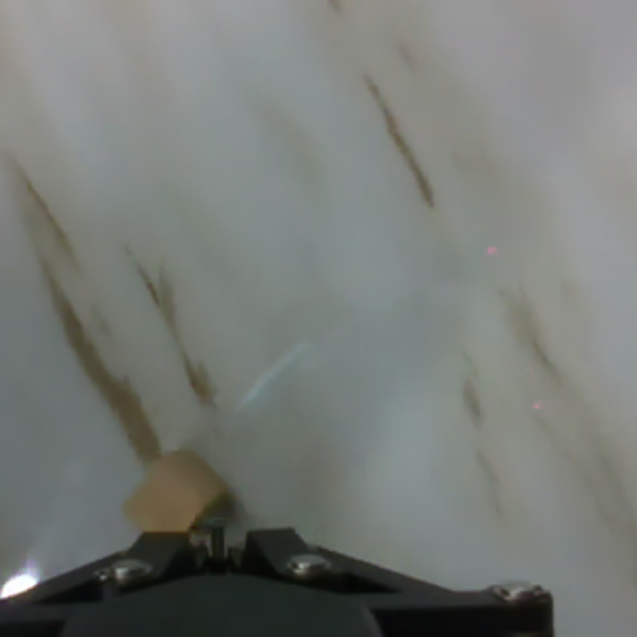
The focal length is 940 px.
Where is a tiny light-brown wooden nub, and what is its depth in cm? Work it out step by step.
Pixel: (183, 491)
Edges: (133, 521), (211, 468)
Size in pixels = √((211 - 133)² + (521 - 468)²) = 94 px
True size ≈ 2.8 cm
Distance = focal length × true size / size in pixels = 940 × 2.8 / 94 = 28.0 cm
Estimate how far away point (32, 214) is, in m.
0.282
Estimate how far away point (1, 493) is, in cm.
28.6
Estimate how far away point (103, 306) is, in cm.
27.9
